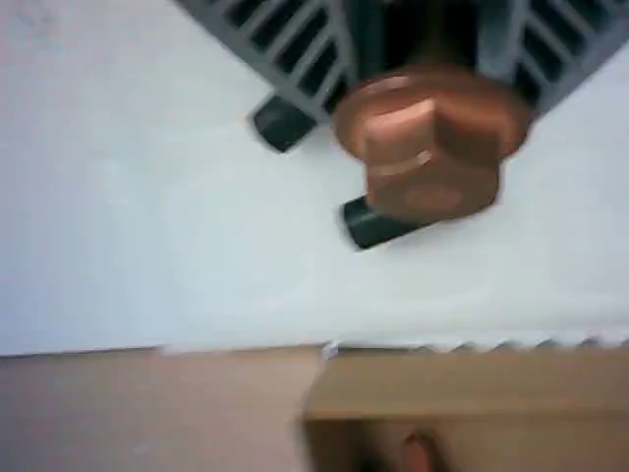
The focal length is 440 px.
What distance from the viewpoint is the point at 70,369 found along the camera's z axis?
271 mm

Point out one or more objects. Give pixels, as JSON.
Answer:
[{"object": "copper hex-head bolt", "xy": [428, 147]}]

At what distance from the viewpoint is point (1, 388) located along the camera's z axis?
262mm

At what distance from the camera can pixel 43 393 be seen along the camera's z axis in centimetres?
26.5

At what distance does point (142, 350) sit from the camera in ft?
0.917

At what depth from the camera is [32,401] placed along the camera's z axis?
10.37 inches

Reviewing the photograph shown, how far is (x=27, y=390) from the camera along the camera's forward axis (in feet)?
0.866
